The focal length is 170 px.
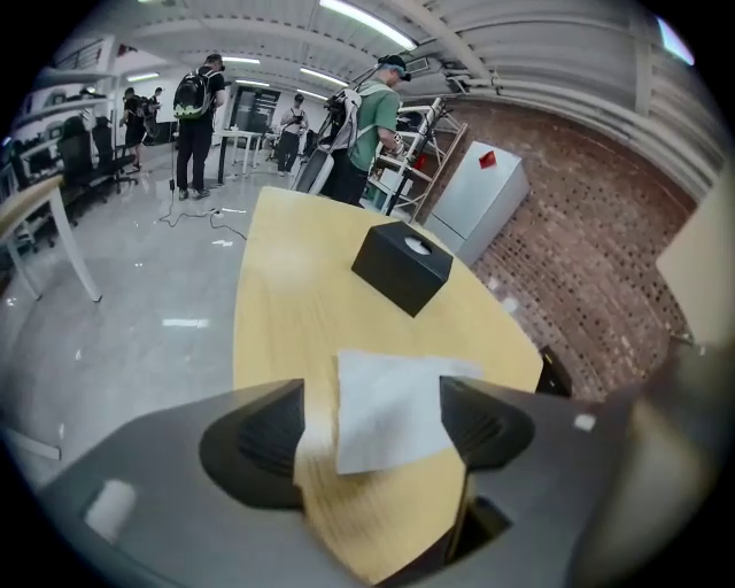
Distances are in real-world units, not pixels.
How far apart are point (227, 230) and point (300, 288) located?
1.71 meters

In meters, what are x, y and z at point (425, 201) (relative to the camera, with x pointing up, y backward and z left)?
(1.431, -2.407, -0.818)

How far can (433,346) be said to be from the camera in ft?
0.71

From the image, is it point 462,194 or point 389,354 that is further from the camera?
point 462,194

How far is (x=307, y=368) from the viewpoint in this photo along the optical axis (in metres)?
0.14

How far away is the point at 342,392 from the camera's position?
13.2 centimetres

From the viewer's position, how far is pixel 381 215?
531mm

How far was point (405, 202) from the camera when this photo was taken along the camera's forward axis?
2406mm

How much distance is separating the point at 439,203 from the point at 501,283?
3.462 feet

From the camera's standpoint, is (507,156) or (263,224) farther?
(507,156)

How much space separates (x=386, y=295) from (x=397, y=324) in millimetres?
47

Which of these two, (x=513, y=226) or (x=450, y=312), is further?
(x=513, y=226)

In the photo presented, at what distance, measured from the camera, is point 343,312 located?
0.637ft

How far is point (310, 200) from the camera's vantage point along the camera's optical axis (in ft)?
1.27

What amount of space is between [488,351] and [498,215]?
65.62 inches

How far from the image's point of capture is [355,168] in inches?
40.97

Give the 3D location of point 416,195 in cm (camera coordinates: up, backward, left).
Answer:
(157.5, -249.2, -70.3)
